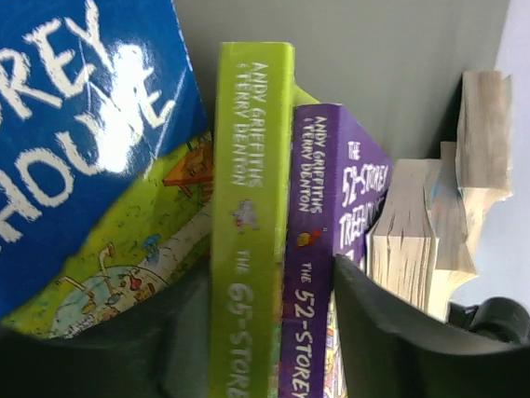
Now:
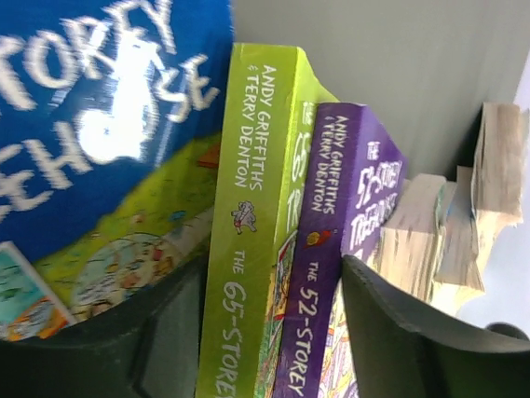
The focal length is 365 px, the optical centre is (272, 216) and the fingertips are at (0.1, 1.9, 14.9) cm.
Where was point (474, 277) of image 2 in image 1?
[465, 260]
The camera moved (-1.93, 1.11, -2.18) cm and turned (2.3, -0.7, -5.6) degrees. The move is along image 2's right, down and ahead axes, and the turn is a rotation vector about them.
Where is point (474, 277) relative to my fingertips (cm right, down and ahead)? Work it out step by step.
In image 1: (465, 260)
Lens distortion: small
With the camera's turn undone = (465, 260) rotated by (-2.3, 0.7, 5.6) degrees = (466, 294)
Parallax in y = 294 − 277 = 17 px
Pixels from centre = 294 − 216 = 78 px
Depth = (focal length × move down − pixels from centre × move ahead) ÷ parallax = (365 × 1.11 − 78 × (-2.18)) ÷ 17 = (405.15 − (-170.04)) ÷ 17 = 575.19 ÷ 17 = 33.8 cm
Right of the camera ≈ 19.0 cm
Down from the camera ≈ 5.7 cm
Offset = (right, down, depth) − fingertips = (19.0, 5.7, 33.8) − (0.1, 1.9, 14.9) = (18.9, 3.8, 18.9) cm
Would the fingertips close on that exact spot? no
